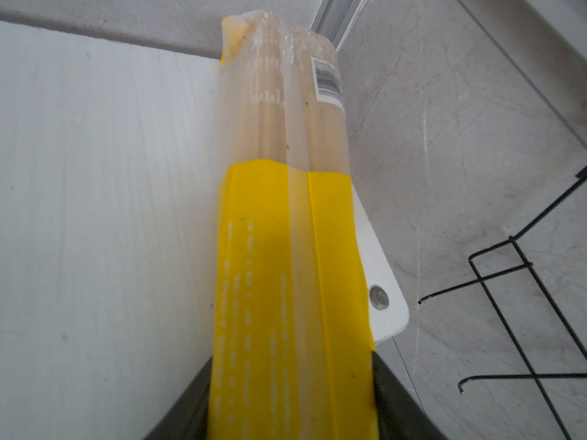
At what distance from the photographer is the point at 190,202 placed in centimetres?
12.5

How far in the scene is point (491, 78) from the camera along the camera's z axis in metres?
0.197

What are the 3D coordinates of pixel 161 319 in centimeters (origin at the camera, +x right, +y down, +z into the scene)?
(-5.2, 3.7, 9.9)

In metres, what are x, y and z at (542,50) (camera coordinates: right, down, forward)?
(0.174, -0.111, 0.170)

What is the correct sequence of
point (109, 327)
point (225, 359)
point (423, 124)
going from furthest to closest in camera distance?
point (423, 124) > point (109, 327) > point (225, 359)

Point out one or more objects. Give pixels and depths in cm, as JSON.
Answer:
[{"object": "yellow-ended pack", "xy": [283, 191], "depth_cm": 9.5}, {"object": "shelf", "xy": [73, 191], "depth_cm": 10.7}]

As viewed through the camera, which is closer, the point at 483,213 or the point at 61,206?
the point at 61,206

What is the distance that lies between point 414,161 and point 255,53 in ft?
0.676

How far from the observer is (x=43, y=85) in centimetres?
12.3

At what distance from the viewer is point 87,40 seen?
145 millimetres

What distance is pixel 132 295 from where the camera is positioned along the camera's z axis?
0.324 feet

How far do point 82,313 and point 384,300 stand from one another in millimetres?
140

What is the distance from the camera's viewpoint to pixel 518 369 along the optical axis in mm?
213

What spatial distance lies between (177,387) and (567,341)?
0.267m

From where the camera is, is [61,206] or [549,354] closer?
[61,206]

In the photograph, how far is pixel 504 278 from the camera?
0.211 meters

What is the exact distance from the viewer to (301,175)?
105 millimetres

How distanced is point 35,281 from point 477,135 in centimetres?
29.5
